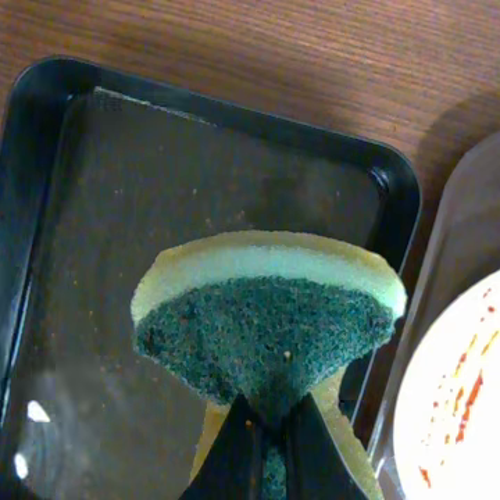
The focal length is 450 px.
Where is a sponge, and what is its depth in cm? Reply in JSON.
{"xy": [264, 306], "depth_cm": 8.4}
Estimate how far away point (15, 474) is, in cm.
25.8
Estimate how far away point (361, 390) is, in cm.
24.3
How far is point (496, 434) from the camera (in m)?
0.255
